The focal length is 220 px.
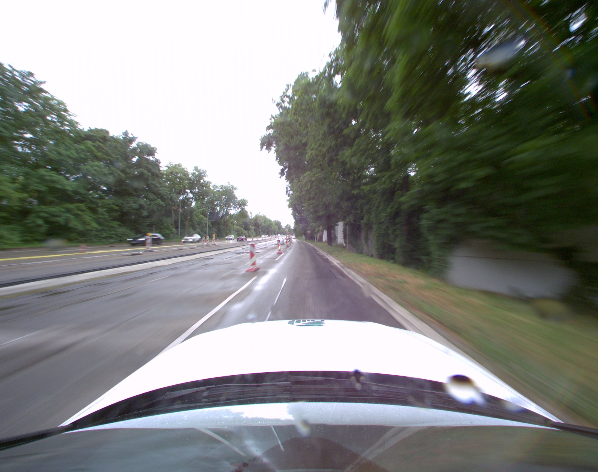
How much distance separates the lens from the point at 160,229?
41.0m

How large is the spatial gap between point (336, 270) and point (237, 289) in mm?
4474

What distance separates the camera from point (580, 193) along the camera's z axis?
5.53 metres

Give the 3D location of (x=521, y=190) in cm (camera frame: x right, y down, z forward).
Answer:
(551, -110, 565)

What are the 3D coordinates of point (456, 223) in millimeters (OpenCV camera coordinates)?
(4184, -308, 6111)

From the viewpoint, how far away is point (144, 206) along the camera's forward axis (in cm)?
3236

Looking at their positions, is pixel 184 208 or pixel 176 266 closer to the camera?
pixel 176 266

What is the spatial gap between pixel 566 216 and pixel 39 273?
16.3 metres

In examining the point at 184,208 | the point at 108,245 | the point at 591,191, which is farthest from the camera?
the point at 184,208

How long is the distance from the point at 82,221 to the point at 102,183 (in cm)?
603

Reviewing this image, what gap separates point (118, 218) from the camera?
112 feet

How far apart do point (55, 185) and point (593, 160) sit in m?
34.5

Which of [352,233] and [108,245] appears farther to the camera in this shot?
[108,245]

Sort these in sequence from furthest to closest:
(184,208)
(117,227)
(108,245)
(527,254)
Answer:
(184,208), (117,227), (108,245), (527,254)

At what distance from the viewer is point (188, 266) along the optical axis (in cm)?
1182

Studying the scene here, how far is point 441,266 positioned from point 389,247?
837 cm

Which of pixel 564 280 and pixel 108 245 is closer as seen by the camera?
pixel 564 280

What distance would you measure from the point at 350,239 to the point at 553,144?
21.7 metres

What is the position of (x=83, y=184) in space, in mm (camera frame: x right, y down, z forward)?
(-25502, -5815, 25945)

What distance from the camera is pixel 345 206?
19513 millimetres

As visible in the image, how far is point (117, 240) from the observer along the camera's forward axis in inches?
1163

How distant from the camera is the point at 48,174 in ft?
71.2

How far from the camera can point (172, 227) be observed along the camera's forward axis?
145 ft
